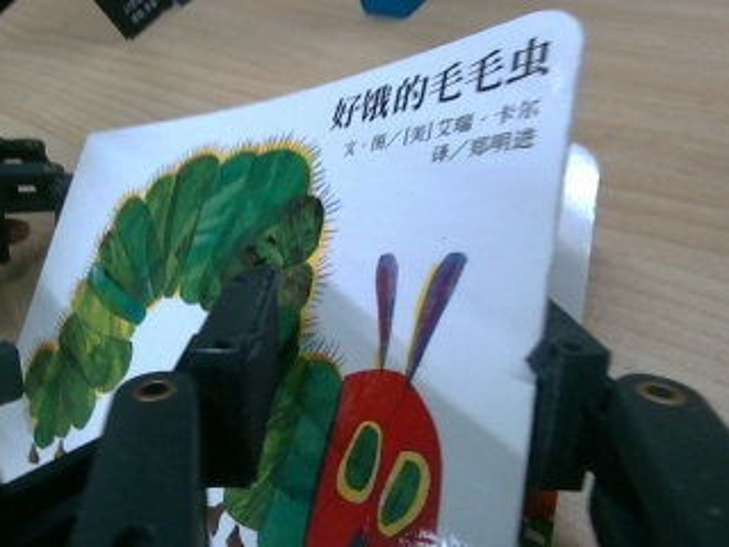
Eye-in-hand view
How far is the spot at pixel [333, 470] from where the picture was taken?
10.0 centimetres.
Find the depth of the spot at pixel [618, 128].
16.9 centimetres.
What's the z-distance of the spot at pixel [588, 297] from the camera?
14.5 centimetres.
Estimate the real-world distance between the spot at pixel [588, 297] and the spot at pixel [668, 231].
3.0 centimetres.
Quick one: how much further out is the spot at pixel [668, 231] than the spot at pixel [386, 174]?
3.4 centimetres.
